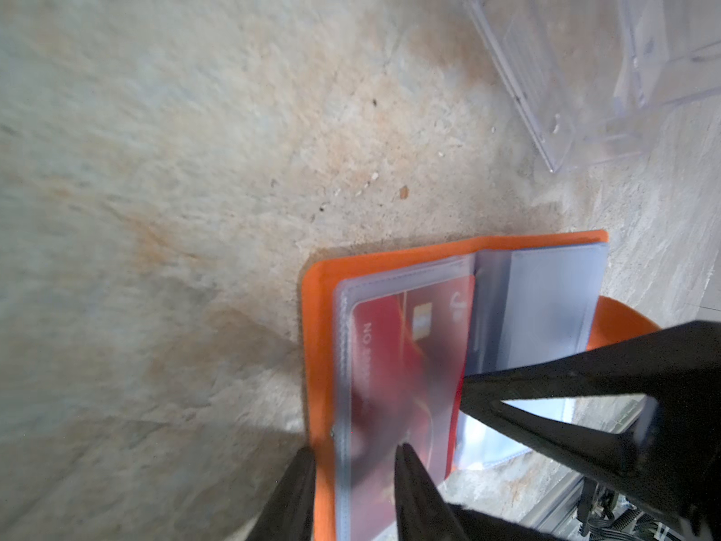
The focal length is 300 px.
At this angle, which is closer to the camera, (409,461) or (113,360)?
(113,360)

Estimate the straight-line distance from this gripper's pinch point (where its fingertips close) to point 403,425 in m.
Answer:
0.025

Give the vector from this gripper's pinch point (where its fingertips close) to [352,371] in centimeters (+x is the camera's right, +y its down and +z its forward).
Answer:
(0.0, -2.7, -0.1)

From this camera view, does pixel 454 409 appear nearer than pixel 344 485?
No

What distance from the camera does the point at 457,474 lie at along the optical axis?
14.9 cm

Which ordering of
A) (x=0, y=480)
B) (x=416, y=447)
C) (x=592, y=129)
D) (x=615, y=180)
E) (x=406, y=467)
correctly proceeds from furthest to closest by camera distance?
(x=615, y=180) > (x=592, y=129) > (x=416, y=447) > (x=406, y=467) > (x=0, y=480)

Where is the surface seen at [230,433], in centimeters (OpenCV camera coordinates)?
(-3.4, 4.0, 7.7)

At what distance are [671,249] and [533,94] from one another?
0.974ft

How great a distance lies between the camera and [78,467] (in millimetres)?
59

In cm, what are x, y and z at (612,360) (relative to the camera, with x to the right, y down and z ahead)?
(8.7, 2.9, 10.4)

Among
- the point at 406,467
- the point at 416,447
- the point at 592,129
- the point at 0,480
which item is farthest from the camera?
the point at 592,129

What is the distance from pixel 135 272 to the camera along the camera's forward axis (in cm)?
6.0

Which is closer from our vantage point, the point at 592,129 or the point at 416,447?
the point at 416,447

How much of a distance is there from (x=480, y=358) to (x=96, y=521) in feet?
0.425

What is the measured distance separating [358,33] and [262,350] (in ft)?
0.258

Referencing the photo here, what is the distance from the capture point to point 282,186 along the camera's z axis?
0.241ft

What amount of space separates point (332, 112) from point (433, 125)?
0.036 metres

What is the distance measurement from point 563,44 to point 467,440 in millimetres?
161

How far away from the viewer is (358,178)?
0.085 m

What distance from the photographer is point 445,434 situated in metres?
0.124

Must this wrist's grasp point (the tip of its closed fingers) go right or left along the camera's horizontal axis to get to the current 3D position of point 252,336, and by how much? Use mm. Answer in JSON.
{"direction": "left", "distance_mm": 25}

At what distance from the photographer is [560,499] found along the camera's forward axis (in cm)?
25.9

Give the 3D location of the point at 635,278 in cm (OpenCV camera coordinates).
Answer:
(22.9, 0.7, 25.7)

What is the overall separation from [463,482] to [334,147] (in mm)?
166

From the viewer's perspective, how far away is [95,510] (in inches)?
2.44

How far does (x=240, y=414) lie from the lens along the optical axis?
3.05 inches

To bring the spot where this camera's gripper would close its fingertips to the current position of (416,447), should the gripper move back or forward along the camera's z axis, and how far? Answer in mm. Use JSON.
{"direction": "forward", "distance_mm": 23}
